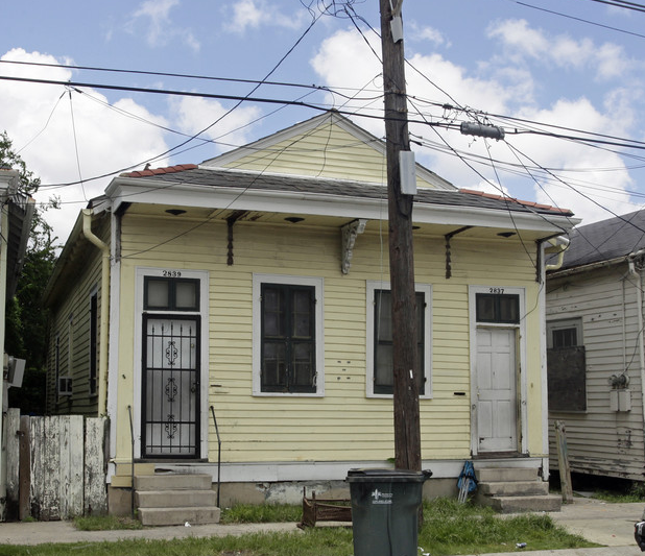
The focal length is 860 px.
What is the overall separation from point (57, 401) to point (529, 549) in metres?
12.0

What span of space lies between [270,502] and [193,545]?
321 centimetres

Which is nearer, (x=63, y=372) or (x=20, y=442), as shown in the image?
(x=20, y=442)

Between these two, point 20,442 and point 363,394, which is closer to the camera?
point 20,442

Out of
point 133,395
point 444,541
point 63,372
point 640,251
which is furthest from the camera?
point 63,372

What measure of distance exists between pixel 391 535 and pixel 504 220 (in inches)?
267

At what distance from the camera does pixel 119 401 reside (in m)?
12.0

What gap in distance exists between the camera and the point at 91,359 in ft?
46.8

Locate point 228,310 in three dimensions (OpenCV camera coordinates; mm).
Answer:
(-1409, 483, 12823)

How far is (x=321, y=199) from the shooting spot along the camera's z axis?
41.0 ft

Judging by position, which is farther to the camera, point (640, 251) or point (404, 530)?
point (640, 251)

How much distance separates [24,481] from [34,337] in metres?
17.2

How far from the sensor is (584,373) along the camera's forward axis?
16.9 m

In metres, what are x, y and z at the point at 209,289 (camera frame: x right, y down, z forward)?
(-1.68, 0.17, 12.77)

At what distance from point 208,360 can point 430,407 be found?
146 inches

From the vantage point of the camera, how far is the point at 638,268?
1573cm

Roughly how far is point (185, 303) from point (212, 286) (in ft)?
1.55

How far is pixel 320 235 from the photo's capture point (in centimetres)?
1354

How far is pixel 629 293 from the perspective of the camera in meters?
16.0

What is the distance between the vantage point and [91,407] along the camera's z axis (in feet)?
45.7

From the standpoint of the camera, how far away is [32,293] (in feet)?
87.9

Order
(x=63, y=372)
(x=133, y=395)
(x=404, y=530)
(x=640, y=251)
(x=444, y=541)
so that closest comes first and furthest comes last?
(x=404, y=530) → (x=444, y=541) → (x=133, y=395) → (x=640, y=251) → (x=63, y=372)

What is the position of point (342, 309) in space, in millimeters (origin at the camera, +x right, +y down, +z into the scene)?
(318, 491, 13490)
